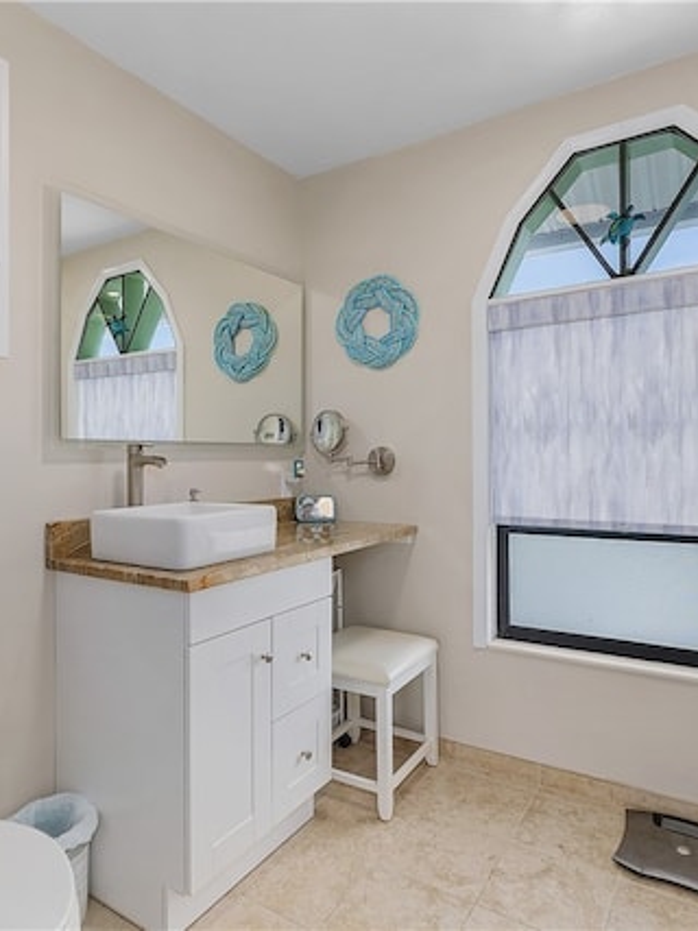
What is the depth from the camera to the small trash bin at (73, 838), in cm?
169.8
